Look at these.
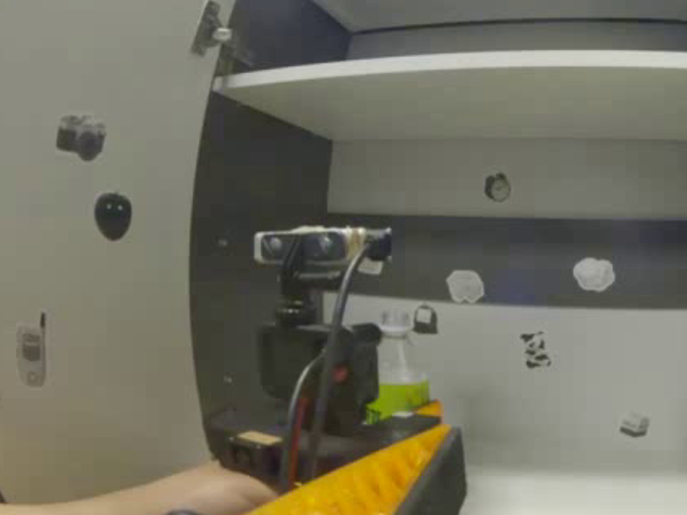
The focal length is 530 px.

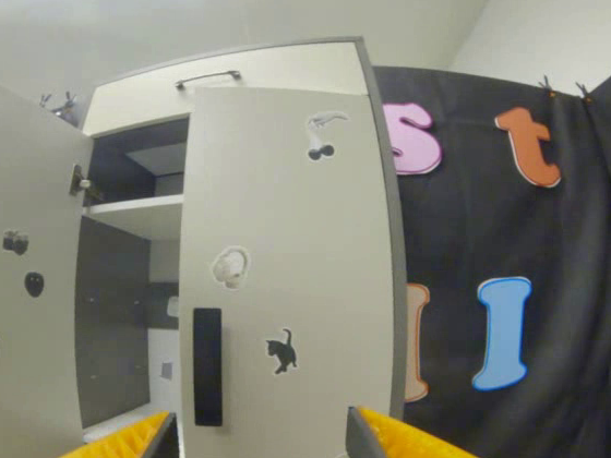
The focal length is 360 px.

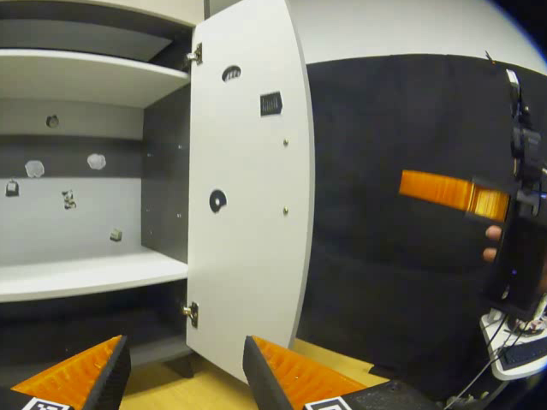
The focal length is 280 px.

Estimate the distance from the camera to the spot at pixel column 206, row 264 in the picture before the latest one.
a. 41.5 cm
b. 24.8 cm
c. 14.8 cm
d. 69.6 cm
a
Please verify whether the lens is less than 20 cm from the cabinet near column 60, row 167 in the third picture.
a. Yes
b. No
b
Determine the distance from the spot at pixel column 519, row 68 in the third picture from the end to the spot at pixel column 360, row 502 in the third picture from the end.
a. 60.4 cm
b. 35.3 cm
b
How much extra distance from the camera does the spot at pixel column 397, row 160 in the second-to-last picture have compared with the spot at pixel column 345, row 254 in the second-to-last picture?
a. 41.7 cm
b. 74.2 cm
a
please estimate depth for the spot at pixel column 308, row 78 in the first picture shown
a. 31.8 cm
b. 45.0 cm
b
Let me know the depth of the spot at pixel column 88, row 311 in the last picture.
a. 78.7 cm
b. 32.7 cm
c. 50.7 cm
c
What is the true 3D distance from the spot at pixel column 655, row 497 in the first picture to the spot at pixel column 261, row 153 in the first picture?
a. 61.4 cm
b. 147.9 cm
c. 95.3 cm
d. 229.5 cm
a
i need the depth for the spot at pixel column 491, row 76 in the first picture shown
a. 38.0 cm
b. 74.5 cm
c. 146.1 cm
a
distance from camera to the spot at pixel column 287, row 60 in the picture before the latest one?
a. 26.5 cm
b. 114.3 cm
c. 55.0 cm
c
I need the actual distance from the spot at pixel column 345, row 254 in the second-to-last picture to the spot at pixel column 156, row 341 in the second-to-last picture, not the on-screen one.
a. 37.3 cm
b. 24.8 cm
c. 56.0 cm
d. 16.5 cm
c
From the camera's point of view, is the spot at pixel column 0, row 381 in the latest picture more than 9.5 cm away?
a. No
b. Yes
b
